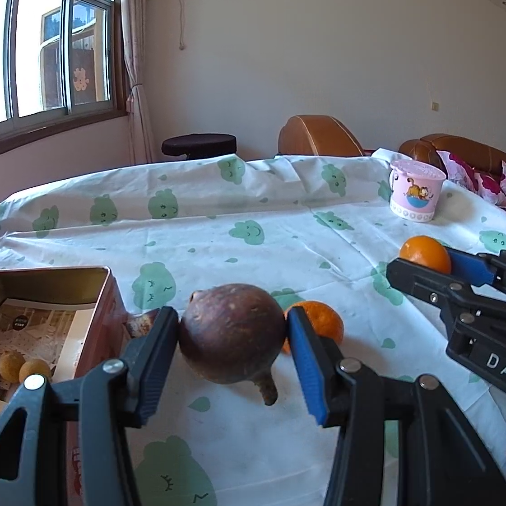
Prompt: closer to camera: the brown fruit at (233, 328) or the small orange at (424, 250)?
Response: The closer one is the brown fruit.

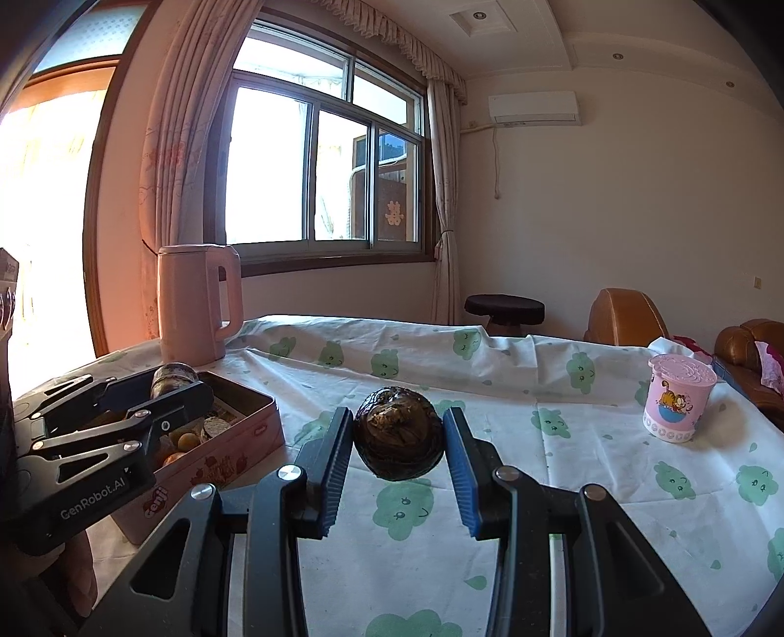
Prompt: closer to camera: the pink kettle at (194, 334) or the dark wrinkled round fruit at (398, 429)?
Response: The closer one is the dark wrinkled round fruit.

